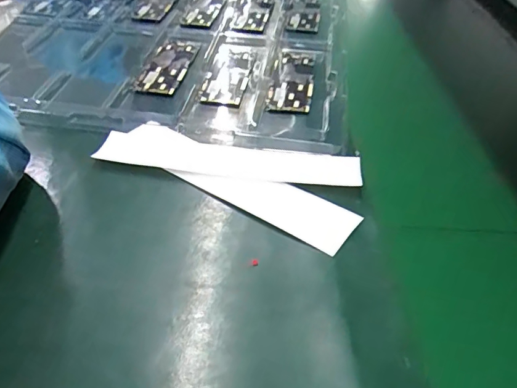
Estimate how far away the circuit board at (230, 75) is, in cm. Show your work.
Opposite edges: (238, 45), (218, 106)
Real span ≈ 7.1 cm
Span in pixels = √((238 - 218)² + (106 - 45)²) = 64 px
Focal length ≈ 410 px
Distance = focal length × real span / span in pixels = 410 × 7.1 / 64 = 45.5 cm
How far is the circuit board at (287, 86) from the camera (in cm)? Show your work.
Opposite edges: (290, 51), (290, 113)
Real span ≈ 6.7 cm
Span in pixels = 113 - 51 = 62 px
Distance = focal length × real span / span in pixels = 410 × 6.7 / 62 = 44.3 cm
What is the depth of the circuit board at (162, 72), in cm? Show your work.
Opposite edges: (182, 41), (151, 94)
Real span ≈ 6.8 cm
Span in pixels = √((182 - 151)² + (94 - 41)²) = 61 px
Distance = focal length × real span / span in pixels = 410 × 6.8 / 61 = 45.7 cm
